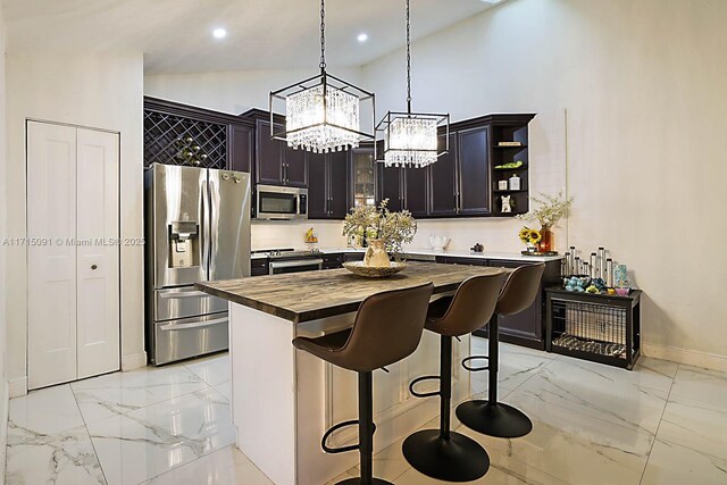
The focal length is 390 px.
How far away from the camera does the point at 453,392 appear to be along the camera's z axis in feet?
8.86

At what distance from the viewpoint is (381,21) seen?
4.64 m

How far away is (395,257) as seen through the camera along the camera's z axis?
2770 mm

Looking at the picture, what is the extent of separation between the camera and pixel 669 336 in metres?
3.65

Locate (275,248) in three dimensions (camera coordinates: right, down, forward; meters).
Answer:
(-1.18, 0.08, 5.20)

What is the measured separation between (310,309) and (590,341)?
3594 mm

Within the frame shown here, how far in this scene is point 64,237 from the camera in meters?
3.15

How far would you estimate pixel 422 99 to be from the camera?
18.5 feet

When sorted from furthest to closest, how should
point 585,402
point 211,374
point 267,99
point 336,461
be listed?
point 267,99 → point 211,374 → point 585,402 → point 336,461

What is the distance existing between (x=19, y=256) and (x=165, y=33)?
7.10 ft

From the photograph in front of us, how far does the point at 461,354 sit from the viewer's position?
2.75 m

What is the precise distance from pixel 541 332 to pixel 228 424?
3.06m

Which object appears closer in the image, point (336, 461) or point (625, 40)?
point (336, 461)

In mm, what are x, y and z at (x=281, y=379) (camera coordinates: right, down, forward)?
(-397, 662, 1868)

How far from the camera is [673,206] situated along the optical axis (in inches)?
141

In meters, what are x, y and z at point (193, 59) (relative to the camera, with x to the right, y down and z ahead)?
(-1.82, -1.96, 4.16)

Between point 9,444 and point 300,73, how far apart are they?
16.8 feet

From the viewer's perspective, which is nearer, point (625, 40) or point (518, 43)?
point (625, 40)

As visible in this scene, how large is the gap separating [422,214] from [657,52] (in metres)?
2.87

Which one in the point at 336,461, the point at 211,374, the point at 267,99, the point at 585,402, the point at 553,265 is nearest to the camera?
the point at 336,461

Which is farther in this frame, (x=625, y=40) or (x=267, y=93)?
(x=267, y=93)

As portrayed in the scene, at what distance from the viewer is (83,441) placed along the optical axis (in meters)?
2.28

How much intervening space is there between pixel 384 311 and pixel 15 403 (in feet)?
9.92
